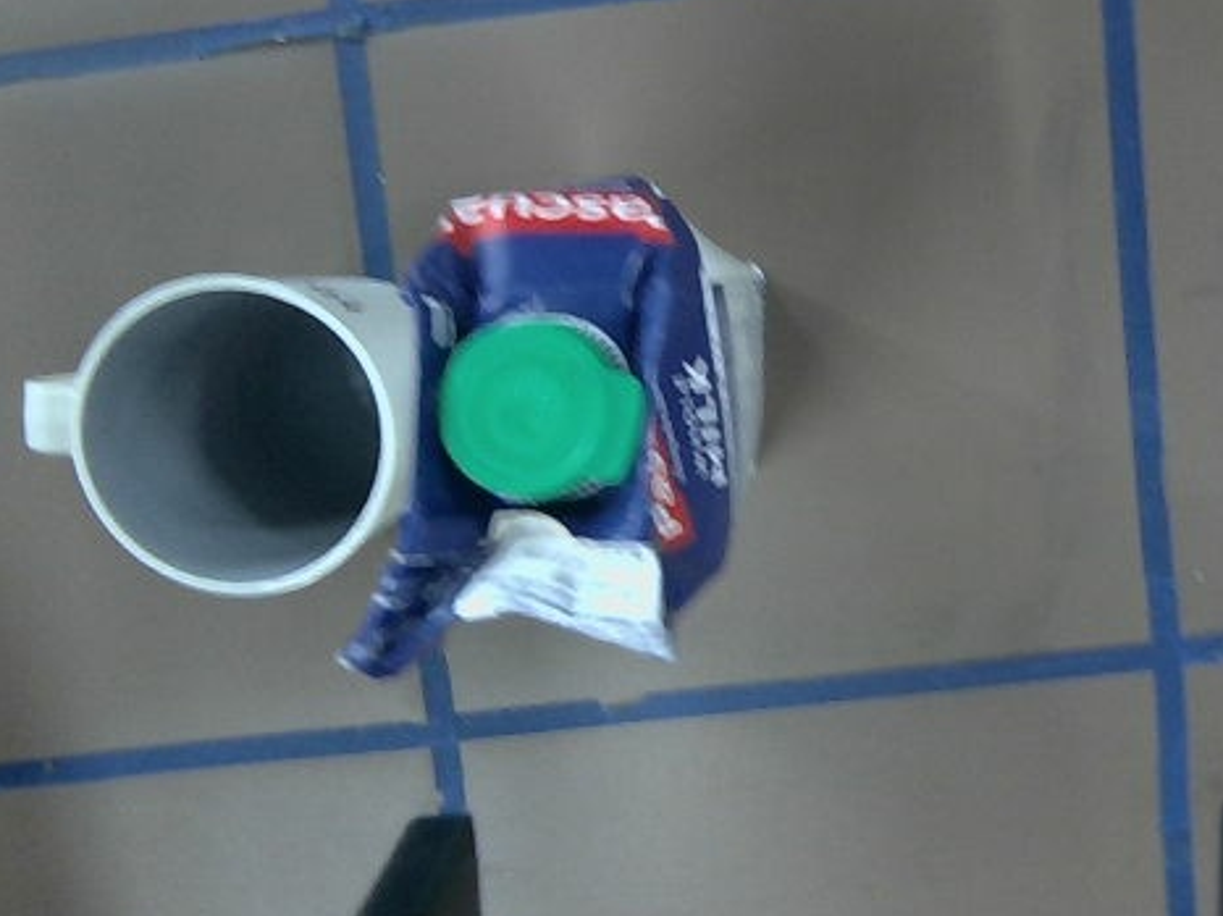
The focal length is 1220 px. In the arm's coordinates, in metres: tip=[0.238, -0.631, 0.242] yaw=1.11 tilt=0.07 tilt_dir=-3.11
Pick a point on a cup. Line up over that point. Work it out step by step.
Cup: pixel (234, 416)
Where the gripper would land: (815, 535)
Offset right in the picture ≈ -0.182 m
Offset up in the picture ≈ 0.045 m
Picture right, in the arm's axes = (cos(yaw), sin(yaw)) = (cos(1.11), sin(1.11)) = (0.445, 0.896)
Picture up, in the arm's axes = (-sin(yaw), cos(yaw)) = (-0.896, 0.445)
Move = offset right * picture right + offset up * picture up = -0.182 * (0.445, 0.896) + 0.045 * (-0.896, 0.445) = (-0.121, -0.143) m
Goal = tip + move = (0.238, -0.631) + (-0.121, -0.143) = (0.117, -0.774) m
Distance to move = sqrt((-0.121)^2 + (-0.143)^2) = 0.187 m
Lined up before the move (within 0.02 m)? 0.187 >= 0.02, so no
